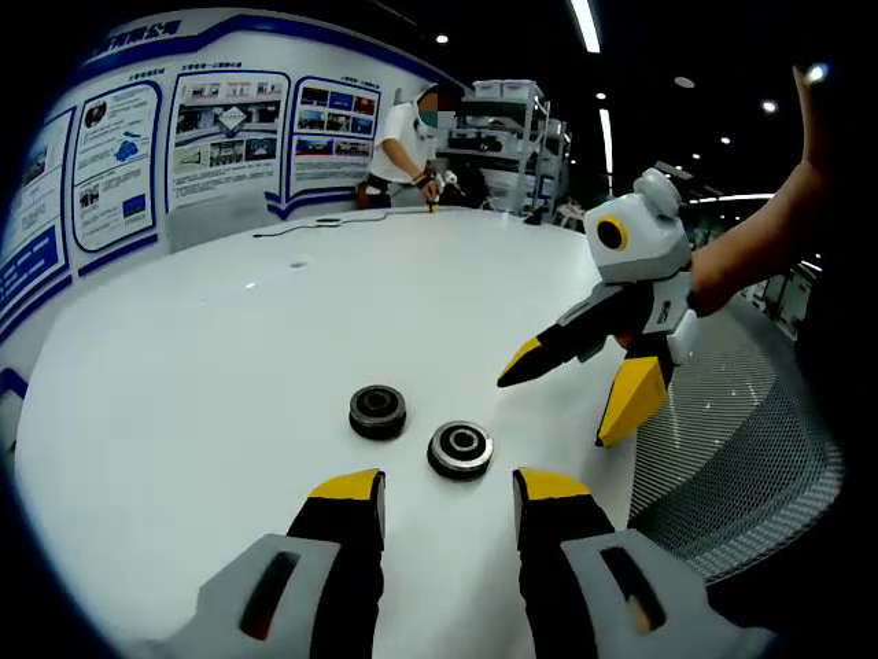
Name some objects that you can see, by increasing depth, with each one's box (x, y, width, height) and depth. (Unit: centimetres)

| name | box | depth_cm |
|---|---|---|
| black metal bearing | [427, 420, 66, 61] | 17.7 |
| black metal bearing | [348, 384, 58, 55] | 20.0 |
| white wall poster | [291, 77, 89, 114] | 193.2 |
| white storage box | [483, 130, 40, 25] | 214.7 |
| white storage box | [482, 169, 53, 42] | 237.9 |
| metal storage rack | [438, 84, 131, 132] | 245.1 |

